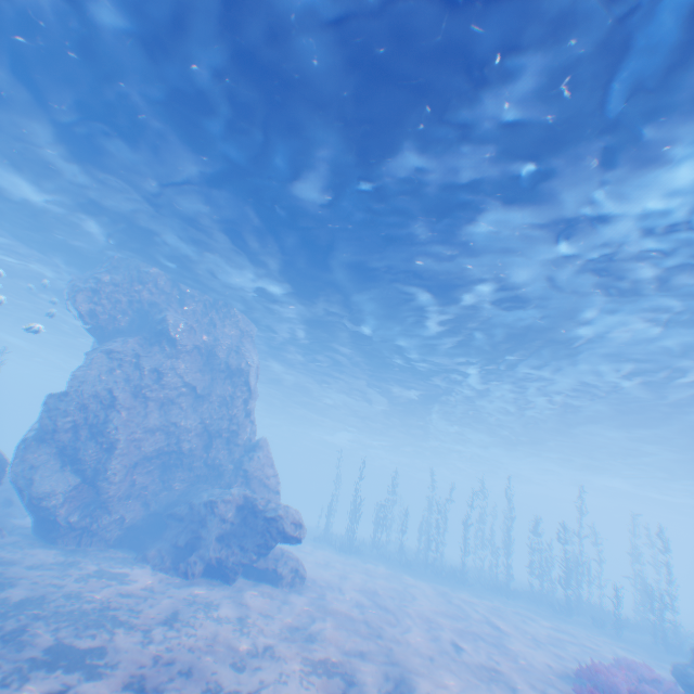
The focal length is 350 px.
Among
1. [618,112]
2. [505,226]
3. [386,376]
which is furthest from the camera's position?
[386,376]

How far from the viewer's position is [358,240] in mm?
13250

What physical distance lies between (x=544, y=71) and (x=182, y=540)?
18426 millimetres

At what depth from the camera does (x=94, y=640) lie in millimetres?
7344

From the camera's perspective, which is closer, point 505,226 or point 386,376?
point 505,226

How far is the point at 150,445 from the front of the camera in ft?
51.4

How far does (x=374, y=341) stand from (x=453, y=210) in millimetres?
10838

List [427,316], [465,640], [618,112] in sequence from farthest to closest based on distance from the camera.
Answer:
[427,316] → [465,640] → [618,112]

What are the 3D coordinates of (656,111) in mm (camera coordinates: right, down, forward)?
(6719, -5119, 7531)

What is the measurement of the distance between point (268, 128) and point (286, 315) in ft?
37.5

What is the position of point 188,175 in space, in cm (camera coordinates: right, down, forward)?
(-554, -600, 1211)

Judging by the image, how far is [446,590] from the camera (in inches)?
858

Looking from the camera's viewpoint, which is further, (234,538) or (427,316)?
(427,316)

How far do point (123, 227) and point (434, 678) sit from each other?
20104 millimetres

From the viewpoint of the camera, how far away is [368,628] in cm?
1179

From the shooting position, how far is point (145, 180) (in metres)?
12.8

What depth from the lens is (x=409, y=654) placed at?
10414mm

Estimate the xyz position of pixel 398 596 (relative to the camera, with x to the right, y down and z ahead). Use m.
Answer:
(2.55, 12.38, 17.19)

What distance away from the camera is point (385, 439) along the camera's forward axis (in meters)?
49.9

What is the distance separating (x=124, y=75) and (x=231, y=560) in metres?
16.0

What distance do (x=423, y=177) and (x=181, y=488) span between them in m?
16.9

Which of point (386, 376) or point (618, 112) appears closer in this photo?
point (618, 112)

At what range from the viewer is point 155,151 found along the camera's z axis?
11.5m
